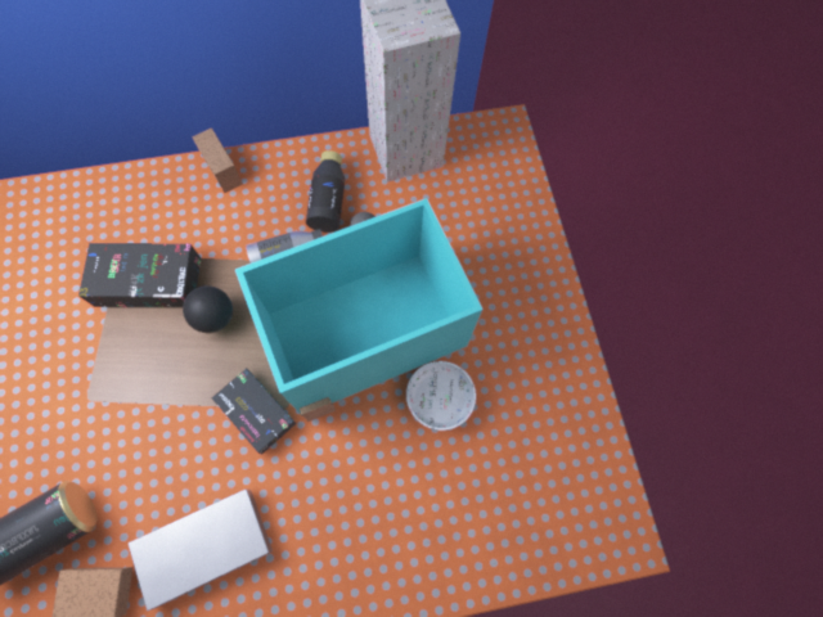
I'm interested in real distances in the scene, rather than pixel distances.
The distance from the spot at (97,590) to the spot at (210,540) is 12.8 cm.
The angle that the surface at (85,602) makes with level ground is 0 degrees.
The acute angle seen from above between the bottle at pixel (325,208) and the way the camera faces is 0 degrees.
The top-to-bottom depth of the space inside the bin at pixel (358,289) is 14.2 cm.
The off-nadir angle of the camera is 20 degrees.
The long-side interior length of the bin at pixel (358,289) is 22.2 cm.
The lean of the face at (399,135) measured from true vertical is 0 degrees.
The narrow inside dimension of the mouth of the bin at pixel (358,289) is 13.9 cm.
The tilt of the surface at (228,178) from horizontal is 90 degrees.
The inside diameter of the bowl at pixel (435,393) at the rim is 8.3 cm.
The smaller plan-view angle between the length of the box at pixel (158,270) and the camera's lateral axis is 0 degrees.
